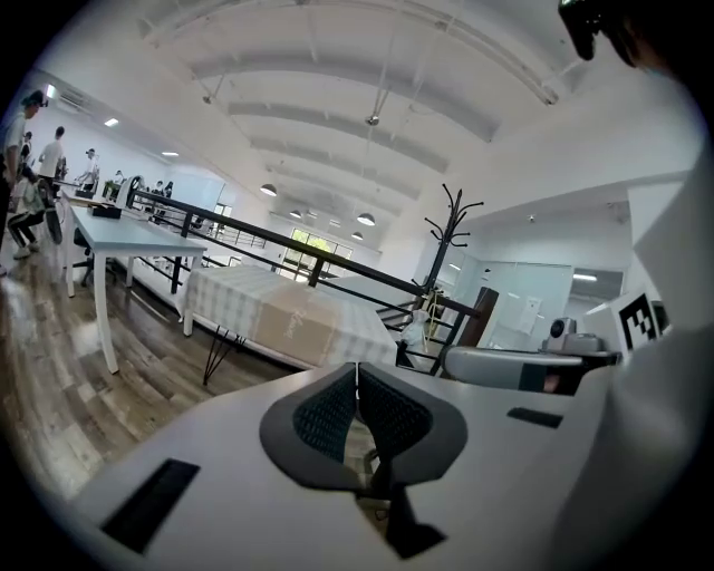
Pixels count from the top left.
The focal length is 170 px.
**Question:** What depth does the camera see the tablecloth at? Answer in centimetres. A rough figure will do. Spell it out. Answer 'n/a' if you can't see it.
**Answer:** Sixty-four centimetres

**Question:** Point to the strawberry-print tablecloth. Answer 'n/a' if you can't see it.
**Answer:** n/a

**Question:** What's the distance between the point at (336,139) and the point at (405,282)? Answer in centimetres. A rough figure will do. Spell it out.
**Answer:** Three hundred sixty-seven centimetres

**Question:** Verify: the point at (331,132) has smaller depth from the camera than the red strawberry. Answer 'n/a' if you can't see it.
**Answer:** n/a

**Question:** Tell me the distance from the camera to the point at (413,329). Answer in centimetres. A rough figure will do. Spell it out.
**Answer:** Ninety-four centimetres

